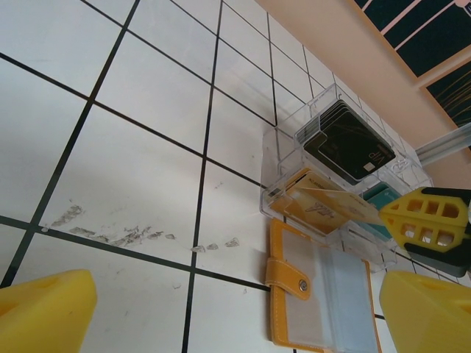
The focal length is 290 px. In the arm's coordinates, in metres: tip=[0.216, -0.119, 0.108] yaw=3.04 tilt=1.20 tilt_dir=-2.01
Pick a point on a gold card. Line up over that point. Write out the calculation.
Gold card: pixel (332, 205)
Going straight down, the gripper lands at: (117, 322)
Gap right in the picture ≈ 0.168 m
Gap up in the picture ≈ 0.116 m
Picture right, in the arm's axes = (cos(yaw), sin(yaw)) = (cos(3.04), sin(3.04)) = (-0.995, 0.101)
Picture up, in the arm's axes = (-sin(yaw), cos(yaw)) = (-0.101, -0.995)
Move = gap right × picture right + gap up × picture up = 0.168 × (-0.995, 0.101) + 0.116 × (-0.101, -0.995) = (-0.179, -0.098) m
New position = tip + move = (0.216, -0.119) + (-0.179, -0.098) = (0.037, -0.217) m
Distance to move = √((-0.179)² + (-0.098)²) = 0.204 m
Lined up to begin with (within 0.02 m)? 0.204 ≥ 0.02, so no
